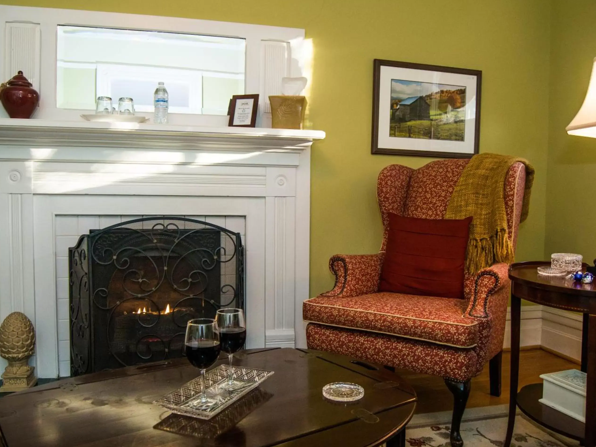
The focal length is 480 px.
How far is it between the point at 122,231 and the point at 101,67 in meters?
0.90

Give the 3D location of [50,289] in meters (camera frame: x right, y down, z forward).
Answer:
(-1.25, 0.33, 2.45)

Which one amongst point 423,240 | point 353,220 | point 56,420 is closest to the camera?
point 56,420

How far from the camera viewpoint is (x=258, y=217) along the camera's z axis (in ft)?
8.71

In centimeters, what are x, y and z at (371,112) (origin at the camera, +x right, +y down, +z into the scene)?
(43, -65, 284)

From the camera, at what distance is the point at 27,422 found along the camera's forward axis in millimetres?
992

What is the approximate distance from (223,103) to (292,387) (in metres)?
1.88

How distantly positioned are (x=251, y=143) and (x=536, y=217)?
195 cm

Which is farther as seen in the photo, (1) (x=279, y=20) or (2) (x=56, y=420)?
(1) (x=279, y=20)

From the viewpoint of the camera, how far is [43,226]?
244 cm

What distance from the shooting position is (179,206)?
8.38ft

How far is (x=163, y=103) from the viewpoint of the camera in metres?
2.47

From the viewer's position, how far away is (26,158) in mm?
2380

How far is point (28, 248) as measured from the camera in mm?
2418

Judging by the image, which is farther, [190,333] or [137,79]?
[137,79]

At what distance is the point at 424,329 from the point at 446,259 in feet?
1.80

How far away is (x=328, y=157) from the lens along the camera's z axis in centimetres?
279

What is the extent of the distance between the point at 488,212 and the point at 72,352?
214 centimetres

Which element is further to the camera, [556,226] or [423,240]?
[556,226]

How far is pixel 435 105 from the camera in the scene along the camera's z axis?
293 cm

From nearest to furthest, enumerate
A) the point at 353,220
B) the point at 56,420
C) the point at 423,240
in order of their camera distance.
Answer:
the point at 56,420, the point at 423,240, the point at 353,220

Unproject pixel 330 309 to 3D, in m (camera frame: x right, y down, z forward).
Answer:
(0.14, 0.37, 2.10)

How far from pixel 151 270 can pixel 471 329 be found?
5.14ft
